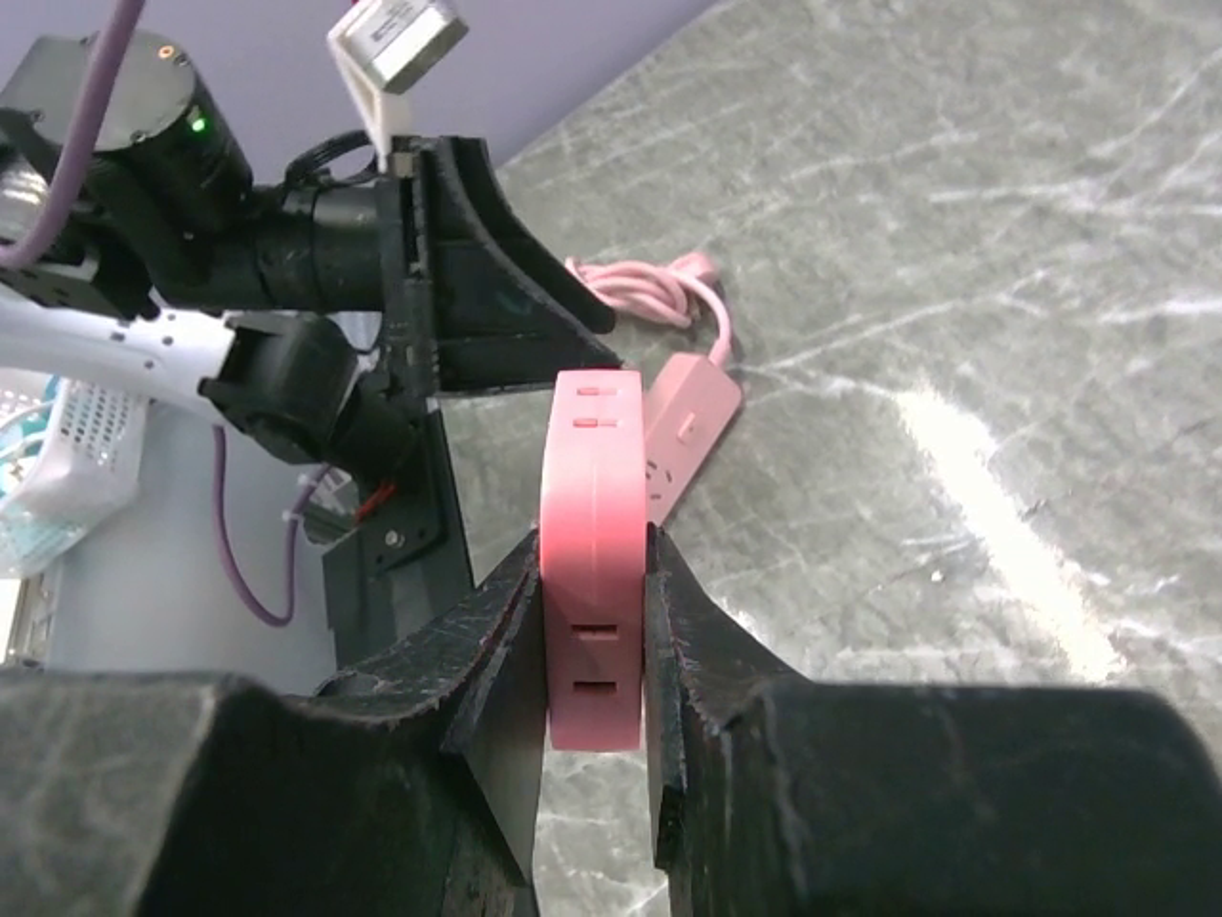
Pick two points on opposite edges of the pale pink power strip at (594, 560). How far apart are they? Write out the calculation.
True span ≈ 1.6 cm
Endpoints: (541, 560), (644, 560)
Span in the image = 644 − 541 = 103 px
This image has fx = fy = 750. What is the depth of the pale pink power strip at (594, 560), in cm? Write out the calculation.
Depth = focal length × true span ÷ span in the image = 750 × 1.6 ÷ 103 = 11.7 cm
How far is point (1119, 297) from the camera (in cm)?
36.6
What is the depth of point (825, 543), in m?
0.39
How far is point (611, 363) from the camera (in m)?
0.33
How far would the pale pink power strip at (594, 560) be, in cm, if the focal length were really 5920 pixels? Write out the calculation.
Depth = focal length × true span ÷ span in the image = 5920 × 1.6 ÷ 103 = 92.0 cm
